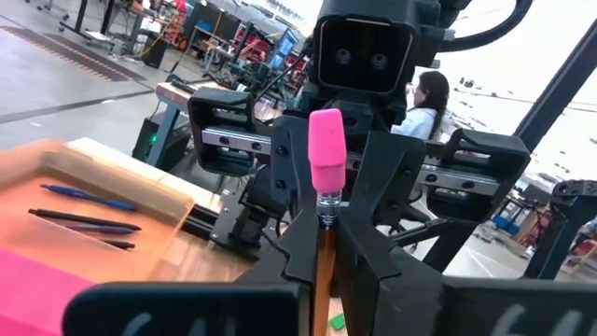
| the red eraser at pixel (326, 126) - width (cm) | 1.2 |
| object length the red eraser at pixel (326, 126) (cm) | 2.7 |
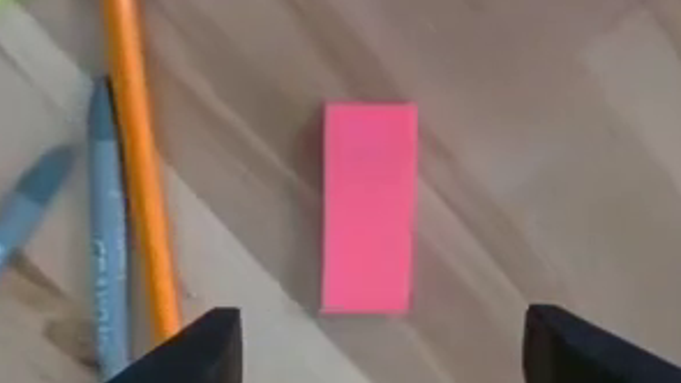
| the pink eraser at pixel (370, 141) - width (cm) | 2.1 |
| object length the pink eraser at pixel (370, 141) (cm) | 5.0 |
